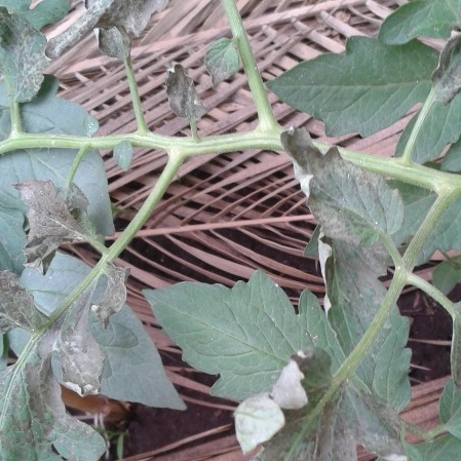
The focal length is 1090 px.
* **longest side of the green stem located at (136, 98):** 0.02 m.
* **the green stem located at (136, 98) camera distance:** 0.31 m.
